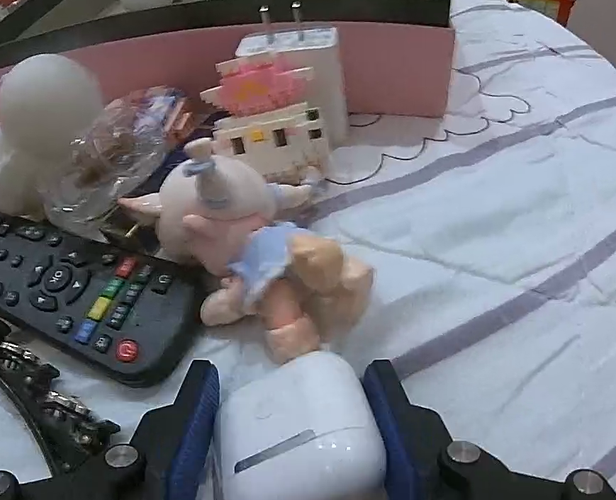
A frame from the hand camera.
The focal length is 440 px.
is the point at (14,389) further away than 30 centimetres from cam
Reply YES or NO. NO
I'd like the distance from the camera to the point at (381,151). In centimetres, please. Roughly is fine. 18 centimetres
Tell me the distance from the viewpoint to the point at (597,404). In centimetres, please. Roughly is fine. 10 centimetres
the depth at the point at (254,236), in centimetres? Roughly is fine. 13 centimetres
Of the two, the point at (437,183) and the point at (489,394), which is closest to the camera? the point at (489,394)
